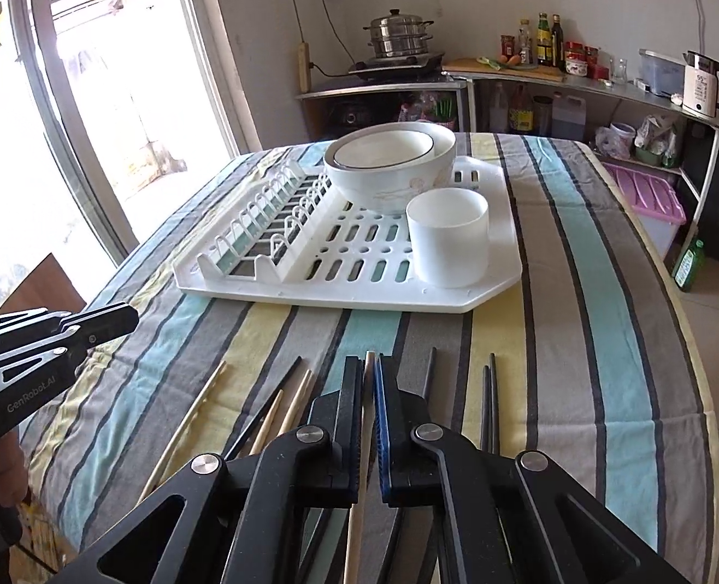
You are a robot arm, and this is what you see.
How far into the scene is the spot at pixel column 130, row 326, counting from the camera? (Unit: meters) 0.179 meters, roughly.
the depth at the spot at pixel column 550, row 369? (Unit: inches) I'd say 8.4 inches.
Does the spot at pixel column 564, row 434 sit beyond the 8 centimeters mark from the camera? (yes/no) yes
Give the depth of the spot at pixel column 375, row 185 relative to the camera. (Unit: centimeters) The depth is 32.2 centimeters.
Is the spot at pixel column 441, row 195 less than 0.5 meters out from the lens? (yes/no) yes
